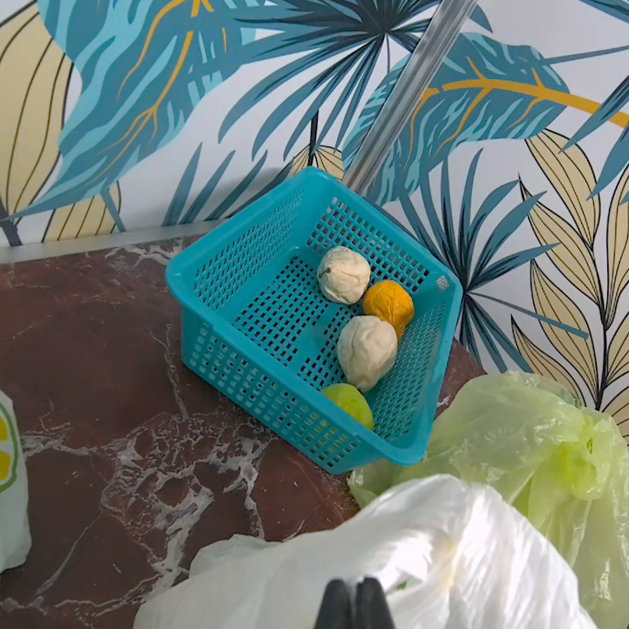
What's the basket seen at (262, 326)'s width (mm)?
Approx. 265 mm.
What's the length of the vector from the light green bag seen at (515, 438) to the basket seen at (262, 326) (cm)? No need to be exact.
Approx. 30 cm.
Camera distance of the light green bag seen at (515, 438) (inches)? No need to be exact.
Approx. 16 in.
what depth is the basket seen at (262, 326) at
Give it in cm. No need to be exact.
Approx. 55 cm.
